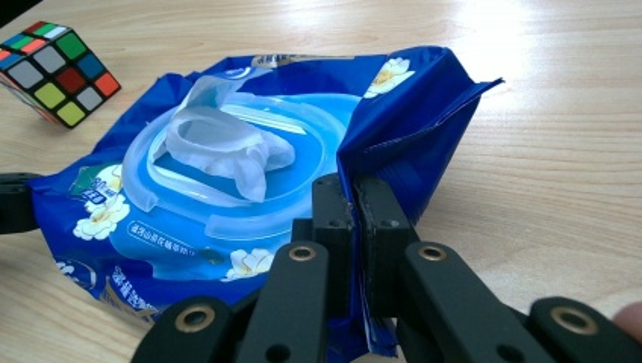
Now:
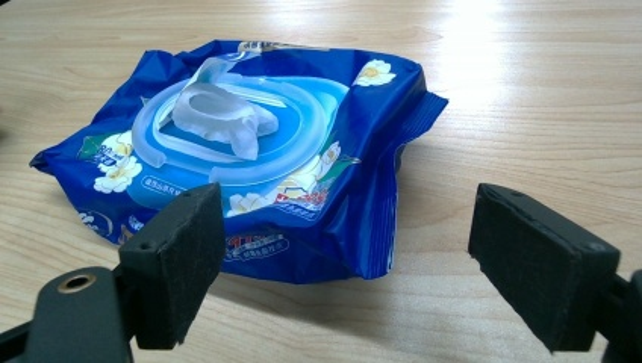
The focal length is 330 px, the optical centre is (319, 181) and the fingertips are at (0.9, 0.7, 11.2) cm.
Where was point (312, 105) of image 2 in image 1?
[336, 130]
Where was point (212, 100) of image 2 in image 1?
[213, 126]
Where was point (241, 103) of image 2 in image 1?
[248, 129]
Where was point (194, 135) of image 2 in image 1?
[194, 169]
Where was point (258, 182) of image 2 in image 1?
[266, 235]
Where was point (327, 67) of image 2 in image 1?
[352, 79]
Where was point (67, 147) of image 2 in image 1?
[59, 181]
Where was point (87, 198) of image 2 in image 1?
[65, 245]
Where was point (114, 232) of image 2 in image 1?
[97, 285]
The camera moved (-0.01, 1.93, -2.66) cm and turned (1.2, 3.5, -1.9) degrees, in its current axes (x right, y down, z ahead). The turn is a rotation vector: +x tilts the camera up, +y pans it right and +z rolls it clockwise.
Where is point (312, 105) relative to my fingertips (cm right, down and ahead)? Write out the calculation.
Same point in image 1: (336, 130)
Lens distortion: small
Corrected for the turn = (336, 130) rotated by (-1.2, -3.5, 1.9) degrees = (317, 137)
Parallax in y = 137 - 105 = 32 px
Pixels from centre = 137 - 181 = -44 px
Depth = (focal length * move down - pixels from centre * move ahead) / parallax = (330 * 1.93 - (-44) * (-2.66)) / 32 = (636.9 - 117.04) / 32 = 519.86 / 32 = 16.2 cm
Right of the camera = (x - centre x) * depth / focal length = (312 - 319) * 16.2 / 330 = -0.3 cm
Down from the camera = (y - centre y) * depth / focal length = (105 - 181) * 16.2 / 330 = -3.7 cm
Offset = (right, down, depth) - fingertips = (-0.3, -3.7, 16.2) - (0.9, 0.7, 11.2) = (-1.2, -4.4, 5.0) cm
Is that point where the fingertips would close? no
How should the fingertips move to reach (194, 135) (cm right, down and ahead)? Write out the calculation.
Same point in image 1: (194, 169)
Lens distortion: small
Corrected for the turn = (194, 169) rotated by (-1.2, -3.5, 1.9) degrees = (171, 171)
Parallax in y = 171 - 135 = 36 px
Pixels from centre = 171 - 181 = -10 px
Depth = (focal length * move down - pixels from centre * move ahead) / parallax = (330 * 1.93 - (-10) * (-2.66)) / 36 = (636.9 - 26.6) / 36 = 610.3 / 36 = 17.0 cm
Right of the camera = (x - centre x) * depth / focal length = (194 - 319) * 17.0 / 330 = -6.4 cm
Down from the camera = (y - centre y) * depth / focal length = (135 - 181) * 17.0 / 330 = -2.4 cm
Offset = (right, down, depth) - fingertips = (-6.4, -2.4, 17.0) - (0.9, 0.7, 11.2) = (-7.3, -3.1, 5.8) cm
Is that point where the fingertips would close? no
